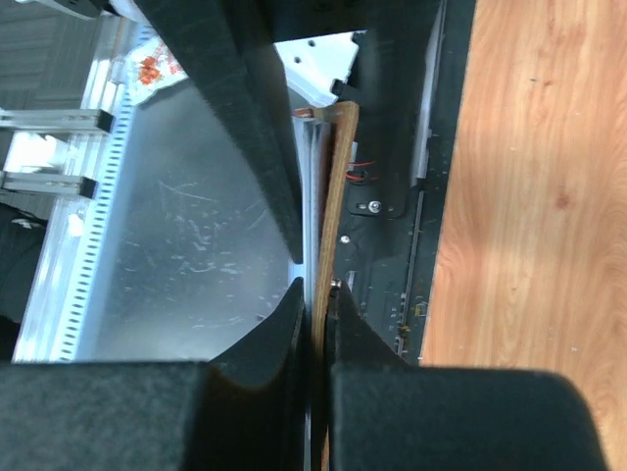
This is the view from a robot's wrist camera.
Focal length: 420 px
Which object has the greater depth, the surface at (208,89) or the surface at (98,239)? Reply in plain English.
Between the surface at (208,89) and the surface at (98,239), the object deeper in the scene is the surface at (98,239).
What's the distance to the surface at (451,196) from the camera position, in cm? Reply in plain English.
The surface at (451,196) appears at a camera distance of 45.1 centimetres.
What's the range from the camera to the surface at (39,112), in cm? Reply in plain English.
The distance between the camera and the surface at (39,112) comes out to 73.8 centimetres.
